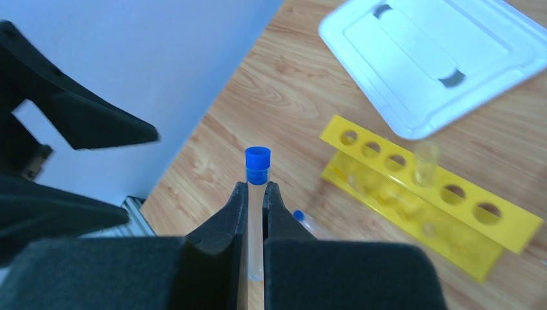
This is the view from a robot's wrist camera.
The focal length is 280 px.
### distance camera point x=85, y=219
6.3 in

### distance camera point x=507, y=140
13.6 in

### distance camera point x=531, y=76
13.9 in

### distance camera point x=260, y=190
5.2 in

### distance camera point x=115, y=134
8.7 in

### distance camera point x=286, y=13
23.5 in

